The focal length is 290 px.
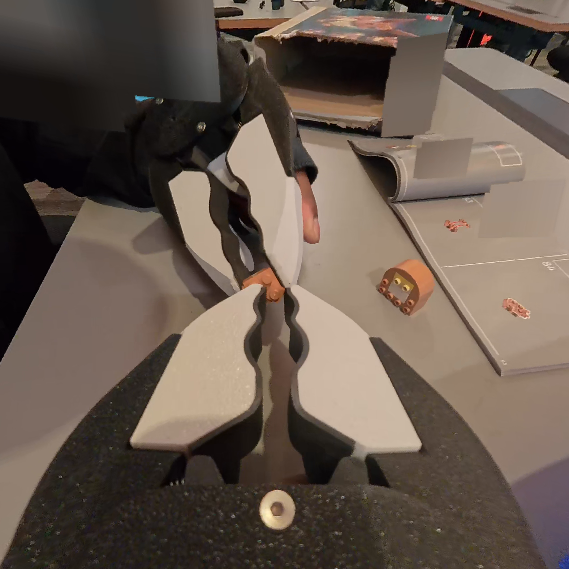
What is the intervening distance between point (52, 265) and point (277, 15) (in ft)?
6.03

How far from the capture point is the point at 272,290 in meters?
0.14

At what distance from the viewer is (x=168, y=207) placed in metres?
0.17

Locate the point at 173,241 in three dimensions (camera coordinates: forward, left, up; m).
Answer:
(0.268, 0.102, 0.038)

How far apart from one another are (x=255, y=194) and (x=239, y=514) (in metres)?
0.14

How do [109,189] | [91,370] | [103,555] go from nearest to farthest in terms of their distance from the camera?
[103,555]
[91,370]
[109,189]

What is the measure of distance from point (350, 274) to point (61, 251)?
0.25m

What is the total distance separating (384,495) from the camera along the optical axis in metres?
0.05

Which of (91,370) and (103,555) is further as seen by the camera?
(91,370)

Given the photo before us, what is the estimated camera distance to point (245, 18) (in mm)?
1487

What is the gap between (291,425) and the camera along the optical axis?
2.90 inches

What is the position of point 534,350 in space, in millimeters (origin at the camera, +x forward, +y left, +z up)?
(195, -166, -45)

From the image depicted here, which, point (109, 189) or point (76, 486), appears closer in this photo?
point (76, 486)

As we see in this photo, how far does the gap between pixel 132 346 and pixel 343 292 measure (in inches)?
6.24

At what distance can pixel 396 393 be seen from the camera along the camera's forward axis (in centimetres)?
7.5

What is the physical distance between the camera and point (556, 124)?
45.1cm

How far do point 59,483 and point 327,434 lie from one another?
55 millimetres

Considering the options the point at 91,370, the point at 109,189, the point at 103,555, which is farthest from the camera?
the point at 109,189

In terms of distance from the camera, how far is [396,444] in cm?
6.2

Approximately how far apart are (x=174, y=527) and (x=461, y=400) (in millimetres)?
183

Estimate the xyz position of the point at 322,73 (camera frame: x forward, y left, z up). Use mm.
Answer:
(600, -73, 401)

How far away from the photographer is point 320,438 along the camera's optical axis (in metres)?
0.07
